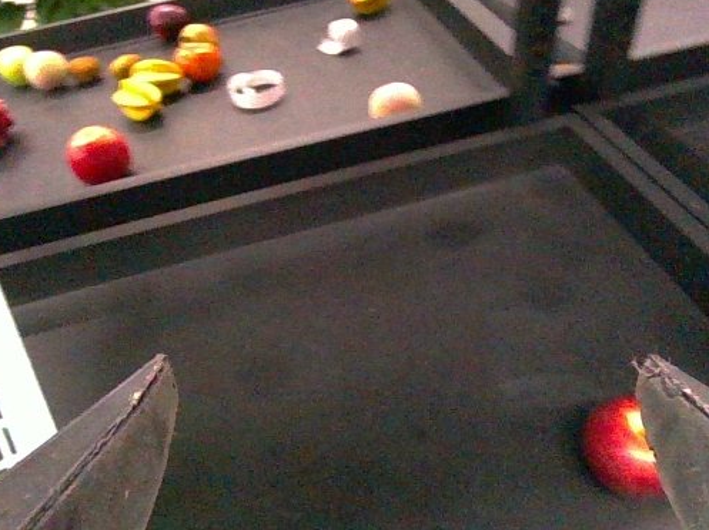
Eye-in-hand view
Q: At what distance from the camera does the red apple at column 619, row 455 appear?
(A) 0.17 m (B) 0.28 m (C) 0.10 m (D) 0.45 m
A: (D)
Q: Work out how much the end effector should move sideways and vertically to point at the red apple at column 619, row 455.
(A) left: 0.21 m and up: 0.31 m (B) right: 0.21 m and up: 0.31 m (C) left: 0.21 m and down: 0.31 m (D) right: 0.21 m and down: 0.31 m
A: (D)
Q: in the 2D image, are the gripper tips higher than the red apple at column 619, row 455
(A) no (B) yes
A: (B)
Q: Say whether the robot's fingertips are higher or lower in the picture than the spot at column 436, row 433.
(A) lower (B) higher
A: (B)
